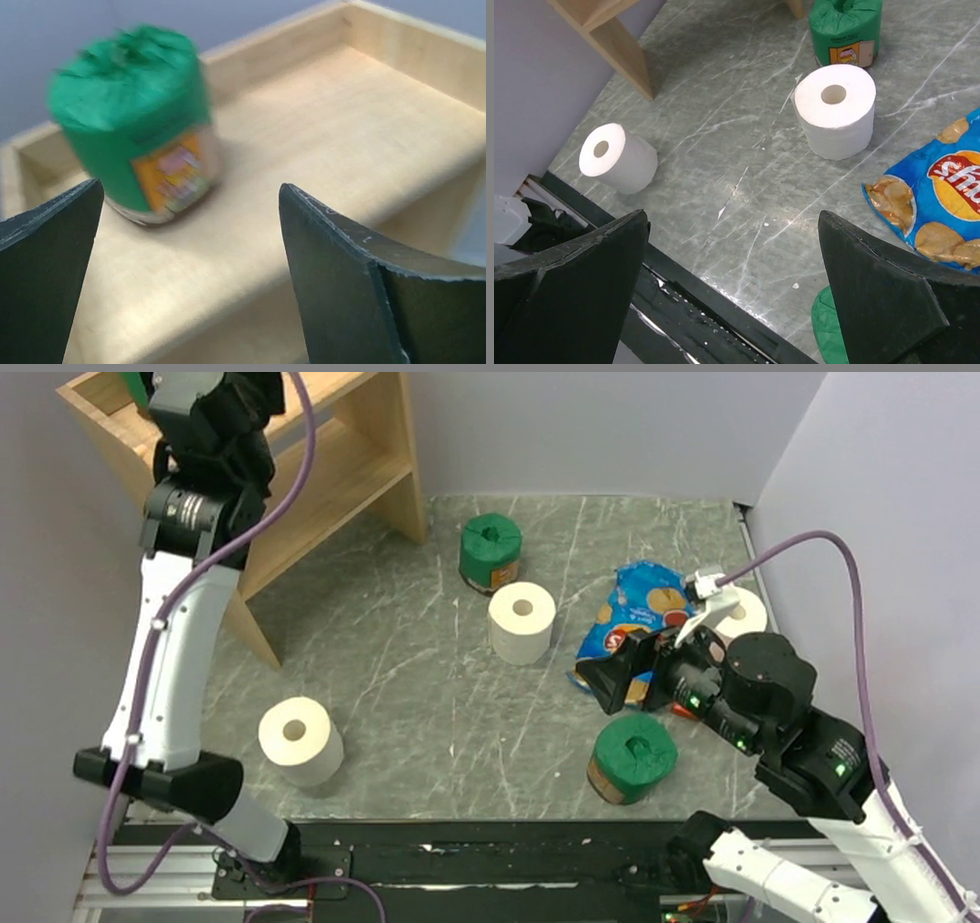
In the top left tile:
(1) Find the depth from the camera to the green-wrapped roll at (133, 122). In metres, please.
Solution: It's 0.212 metres away.
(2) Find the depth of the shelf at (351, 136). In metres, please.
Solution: It's 0.317 metres away.
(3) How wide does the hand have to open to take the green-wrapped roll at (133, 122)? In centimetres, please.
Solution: Probably around 10.0 centimetres.
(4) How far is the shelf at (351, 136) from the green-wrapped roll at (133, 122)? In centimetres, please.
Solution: I'd say 20.3 centimetres.
